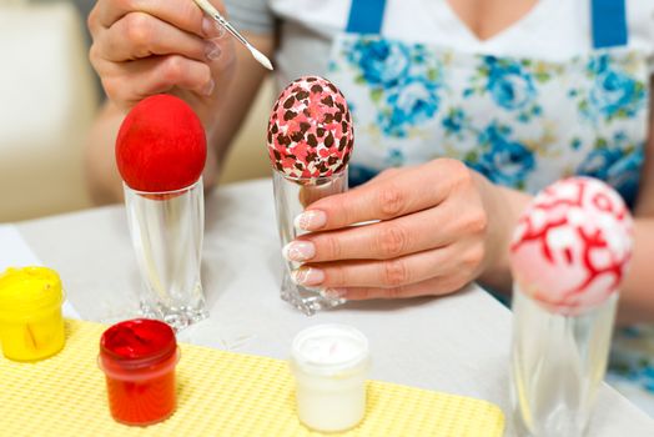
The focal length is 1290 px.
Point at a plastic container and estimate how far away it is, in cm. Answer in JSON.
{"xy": [330, 376], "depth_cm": 56.6}
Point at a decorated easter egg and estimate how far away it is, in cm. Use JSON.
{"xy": [572, 245], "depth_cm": 51.8}
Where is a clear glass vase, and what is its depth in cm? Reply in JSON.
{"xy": [169, 252], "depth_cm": 66.5}
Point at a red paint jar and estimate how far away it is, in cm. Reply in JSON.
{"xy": [140, 370], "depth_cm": 57.2}
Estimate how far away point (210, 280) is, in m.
0.723
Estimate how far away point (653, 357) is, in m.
0.816
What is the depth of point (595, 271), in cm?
51.8
